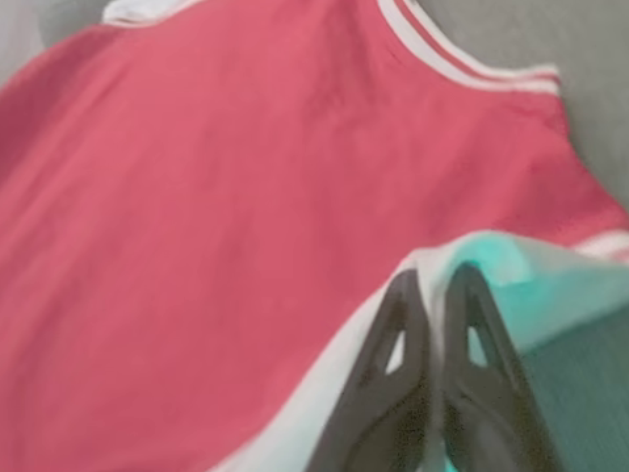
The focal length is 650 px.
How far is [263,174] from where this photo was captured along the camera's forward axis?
0.785ft

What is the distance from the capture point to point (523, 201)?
174mm

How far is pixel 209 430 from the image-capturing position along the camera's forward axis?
7.57 inches

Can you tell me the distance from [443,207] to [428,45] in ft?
0.285

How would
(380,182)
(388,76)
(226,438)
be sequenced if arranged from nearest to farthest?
(226,438)
(380,182)
(388,76)

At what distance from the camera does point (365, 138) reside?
225 millimetres

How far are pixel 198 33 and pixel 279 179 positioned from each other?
129mm

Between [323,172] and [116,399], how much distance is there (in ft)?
0.322

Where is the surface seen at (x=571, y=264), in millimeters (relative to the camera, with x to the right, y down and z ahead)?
(57, 6, 137)

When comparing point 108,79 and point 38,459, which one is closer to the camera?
point 38,459

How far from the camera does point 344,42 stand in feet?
0.865

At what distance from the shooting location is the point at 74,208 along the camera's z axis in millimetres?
291

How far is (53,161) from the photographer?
0.323 meters

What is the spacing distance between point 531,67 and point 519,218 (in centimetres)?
8.2

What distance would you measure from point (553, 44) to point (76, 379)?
204 mm

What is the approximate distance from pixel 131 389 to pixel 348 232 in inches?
3.34

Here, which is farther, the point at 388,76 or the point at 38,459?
the point at 388,76

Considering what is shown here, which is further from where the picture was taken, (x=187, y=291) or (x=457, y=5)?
(x=457, y=5)

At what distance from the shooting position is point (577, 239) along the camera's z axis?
169 millimetres

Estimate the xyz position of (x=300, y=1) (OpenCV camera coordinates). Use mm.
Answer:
(-6, -107, 302)

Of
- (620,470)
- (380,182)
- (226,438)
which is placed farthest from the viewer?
(380,182)

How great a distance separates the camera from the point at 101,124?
319 millimetres

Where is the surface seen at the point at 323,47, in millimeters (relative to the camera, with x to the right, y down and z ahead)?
(4, -75, 261)
